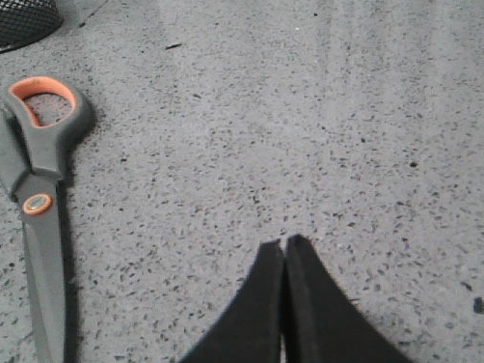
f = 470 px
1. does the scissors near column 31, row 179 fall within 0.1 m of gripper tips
No.
